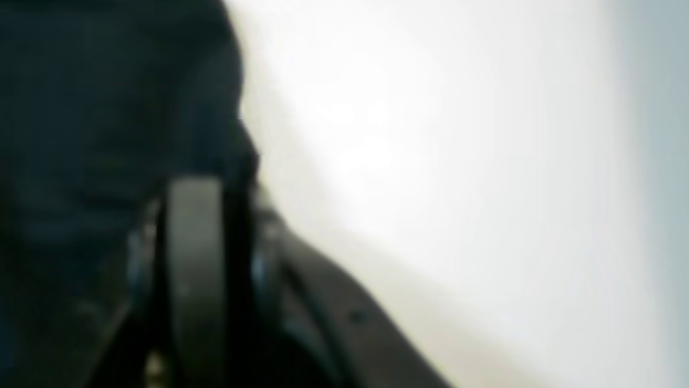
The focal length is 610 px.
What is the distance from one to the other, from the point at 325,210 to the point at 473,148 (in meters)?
0.036

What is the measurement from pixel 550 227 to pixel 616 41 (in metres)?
0.049

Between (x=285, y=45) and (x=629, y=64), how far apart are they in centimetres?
7.8

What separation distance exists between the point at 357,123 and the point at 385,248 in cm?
2.9

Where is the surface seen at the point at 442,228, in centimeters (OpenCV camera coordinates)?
(2.0, 0.8, 13.4)

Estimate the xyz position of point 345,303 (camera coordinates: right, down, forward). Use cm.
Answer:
(0.0, 1.5, 8.5)

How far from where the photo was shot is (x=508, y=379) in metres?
0.125

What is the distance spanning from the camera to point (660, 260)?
0.460 ft

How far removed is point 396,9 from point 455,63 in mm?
19

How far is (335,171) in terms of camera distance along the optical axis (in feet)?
0.438

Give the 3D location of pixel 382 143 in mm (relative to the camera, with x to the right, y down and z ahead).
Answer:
(7, -11, 138)

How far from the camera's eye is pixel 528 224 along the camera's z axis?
137 millimetres

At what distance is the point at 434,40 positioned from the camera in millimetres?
149

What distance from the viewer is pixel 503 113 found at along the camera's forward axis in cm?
14.6

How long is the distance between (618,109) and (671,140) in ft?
0.043

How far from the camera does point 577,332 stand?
5.17 inches

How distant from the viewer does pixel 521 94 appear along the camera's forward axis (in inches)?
5.83

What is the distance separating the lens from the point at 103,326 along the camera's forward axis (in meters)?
0.076
